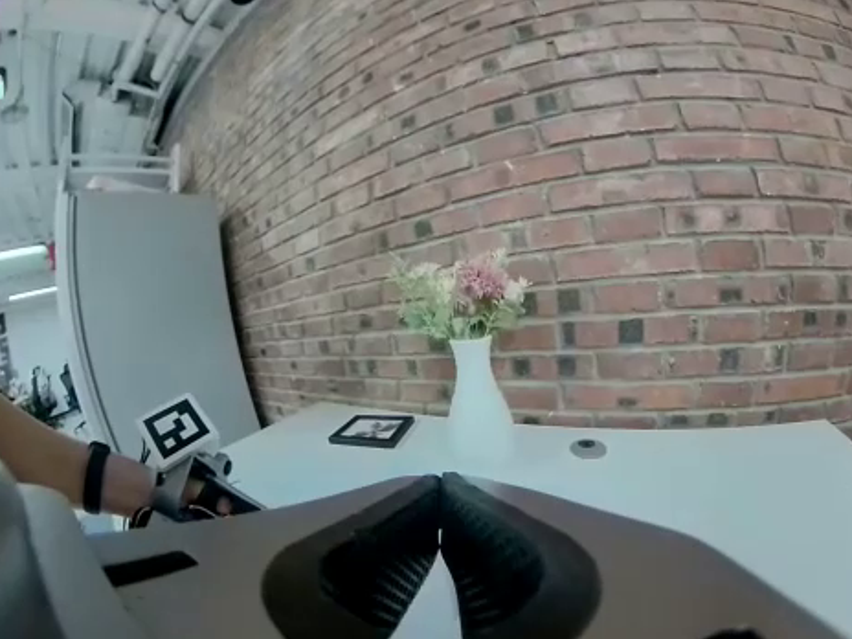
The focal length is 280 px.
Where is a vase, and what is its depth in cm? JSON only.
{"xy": [478, 421], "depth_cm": 38.2}
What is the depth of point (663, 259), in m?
0.377
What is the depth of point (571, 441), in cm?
44.4
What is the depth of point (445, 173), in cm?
50.9
